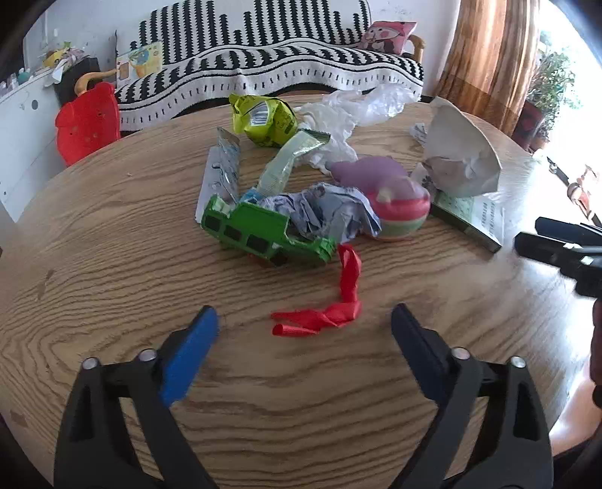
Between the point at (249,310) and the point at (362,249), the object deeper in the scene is the point at (362,249).
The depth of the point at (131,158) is 9.2 in.
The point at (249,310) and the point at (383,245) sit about 3.9 in from each other.
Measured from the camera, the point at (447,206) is 6.3 in away.
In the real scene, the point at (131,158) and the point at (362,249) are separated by 12.1 in, point to point.
